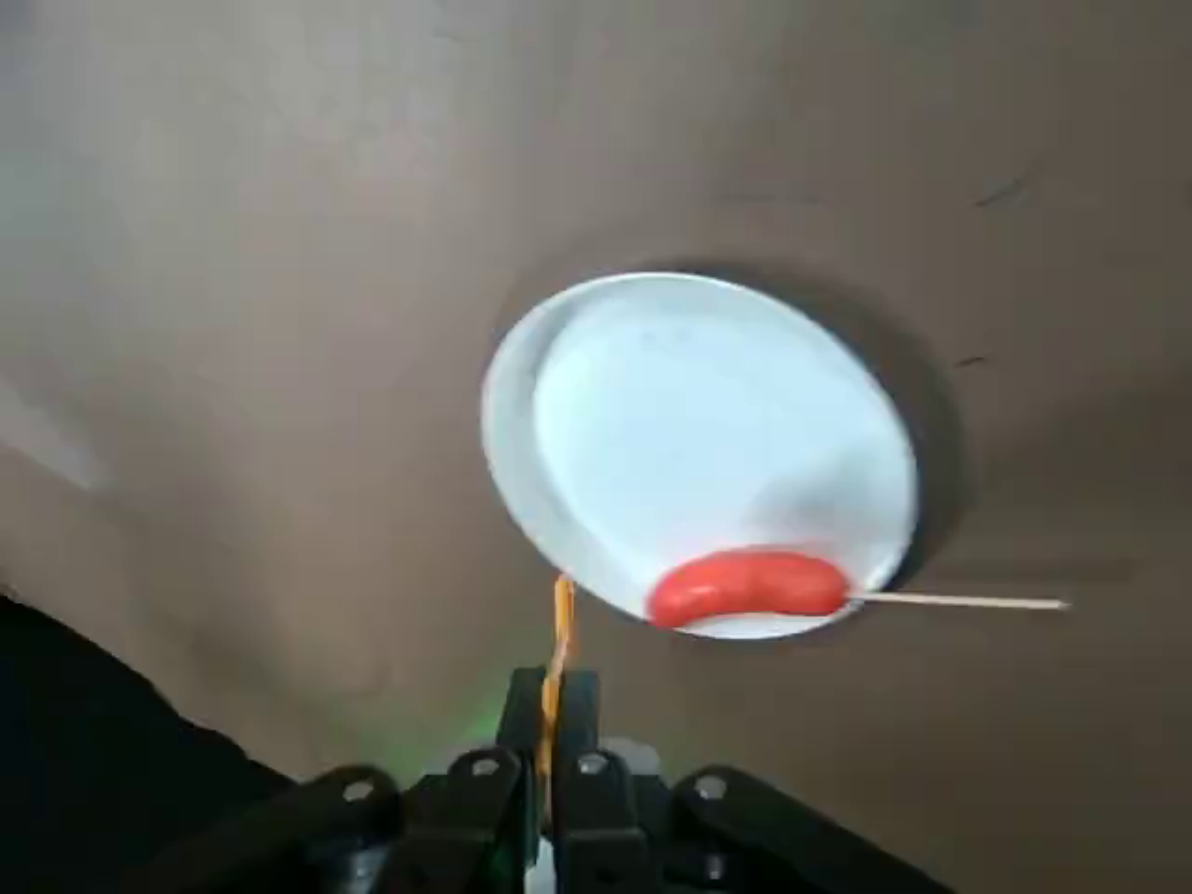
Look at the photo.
If both were moved onto an empty tray, which would take up more of its surface, the sausage at pixel (734, 582) or the plate at pixel (673, 418)?
The plate
From one position equally far from both, which of the sausage at pixel (734, 582) or the plate at pixel (673, 418) would still fit entirely in the frame at a tighter zoom?
The sausage
